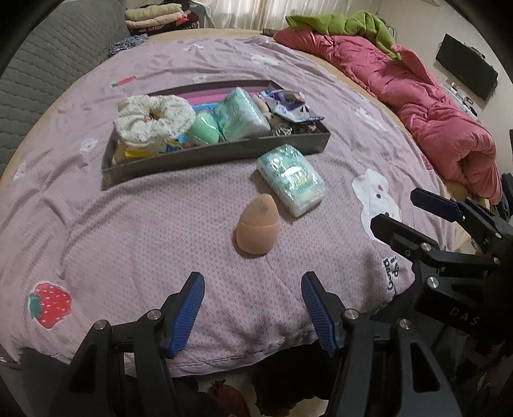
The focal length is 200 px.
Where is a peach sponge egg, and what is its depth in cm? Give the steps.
Pixel: (256, 224)
Opposite edges: (255, 255), (260, 194)
Apparent size = sqrt((260 - 255)^2 + (255 - 194)^2) = 61 px
Real size: about 5.5 cm
Distance from the camera = focal length * real size / apparent size = 200 * 5.5 / 61 = 18.0 cm
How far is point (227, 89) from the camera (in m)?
0.331
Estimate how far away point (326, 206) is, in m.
0.228
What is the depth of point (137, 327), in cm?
6.4
